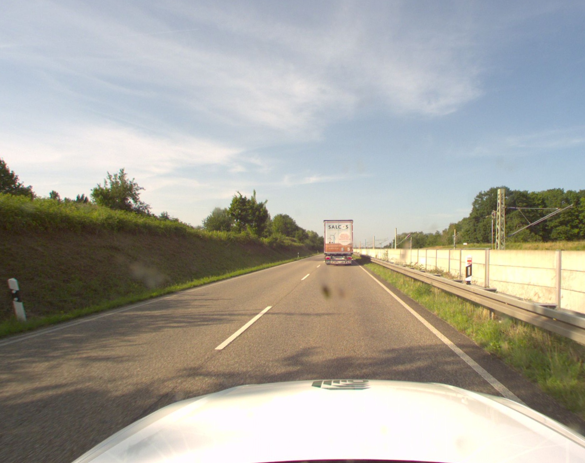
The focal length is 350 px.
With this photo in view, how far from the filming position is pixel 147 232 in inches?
921

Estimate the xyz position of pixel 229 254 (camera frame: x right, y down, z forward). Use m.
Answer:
(-5.48, 2.14, 32.37)

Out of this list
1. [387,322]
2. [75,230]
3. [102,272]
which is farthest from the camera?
[75,230]

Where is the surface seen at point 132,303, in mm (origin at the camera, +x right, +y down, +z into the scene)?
(-4407, 2033, 10341)

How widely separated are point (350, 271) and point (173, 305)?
14.7 m

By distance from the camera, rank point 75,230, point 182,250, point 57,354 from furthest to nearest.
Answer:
point 182,250, point 75,230, point 57,354

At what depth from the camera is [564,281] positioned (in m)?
16.3

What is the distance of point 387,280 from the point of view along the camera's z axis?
51.6 ft

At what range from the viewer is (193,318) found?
313 inches

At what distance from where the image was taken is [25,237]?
46.5 feet

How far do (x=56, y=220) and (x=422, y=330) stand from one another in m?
15.7

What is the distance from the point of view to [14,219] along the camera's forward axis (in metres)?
13.5

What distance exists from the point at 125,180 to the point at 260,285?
3485cm

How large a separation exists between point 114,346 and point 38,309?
5.91m

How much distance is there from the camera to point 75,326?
7483 millimetres

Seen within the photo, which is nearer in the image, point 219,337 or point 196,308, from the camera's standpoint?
point 219,337

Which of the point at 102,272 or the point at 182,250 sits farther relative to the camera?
the point at 182,250

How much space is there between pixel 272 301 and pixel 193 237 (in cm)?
2108

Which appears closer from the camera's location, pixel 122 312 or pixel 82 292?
pixel 122 312

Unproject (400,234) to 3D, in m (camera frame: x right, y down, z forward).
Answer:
(23.59, 0.53, 72.20)

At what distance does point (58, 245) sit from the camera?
49.3ft

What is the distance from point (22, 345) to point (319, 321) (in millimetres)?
4980

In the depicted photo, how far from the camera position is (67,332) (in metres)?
7.01
